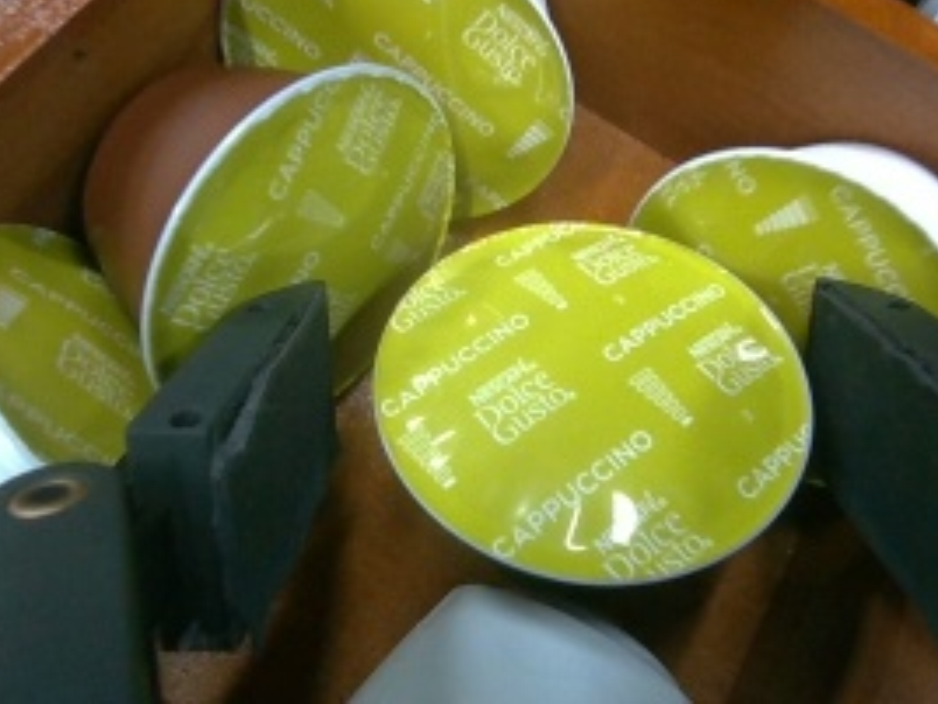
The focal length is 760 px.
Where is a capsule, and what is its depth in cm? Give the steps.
Pixel: (593, 397)
Edge pixels: (376, 402), (810, 402)
Size in pixels = 810 - 376 = 434 px
True size ≈ 4.7 cm
Depth = focal length * true size / size in pixels = 760 * 4.7 / 434 = 8.2 cm
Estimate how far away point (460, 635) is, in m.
0.083
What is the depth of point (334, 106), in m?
0.086
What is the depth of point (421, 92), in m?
0.099
